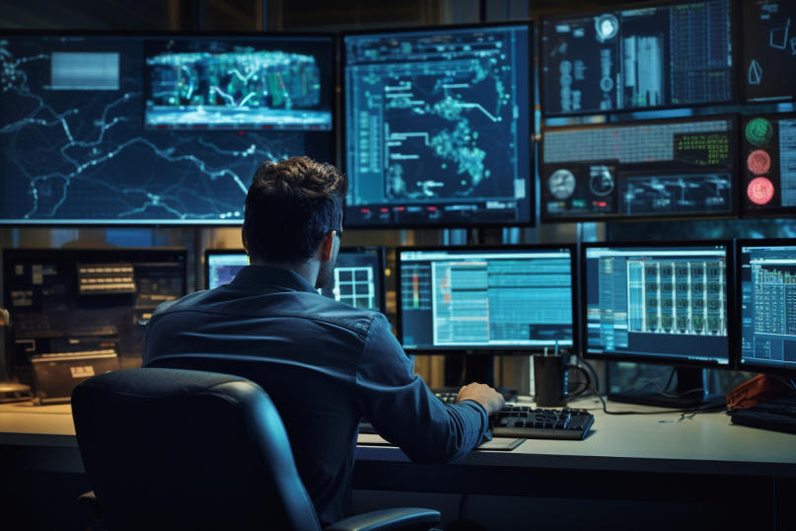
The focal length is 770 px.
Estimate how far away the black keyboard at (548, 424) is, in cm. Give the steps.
Endpoints: (490, 420), (592, 425)
True size ≈ 24.2 cm
Size in pixels = √((592 - 490)² + (425 - 420)²) = 102 px
Depth = focal length · true size / size in pixels = 770 · 24.2 / 102 = 182.7 cm
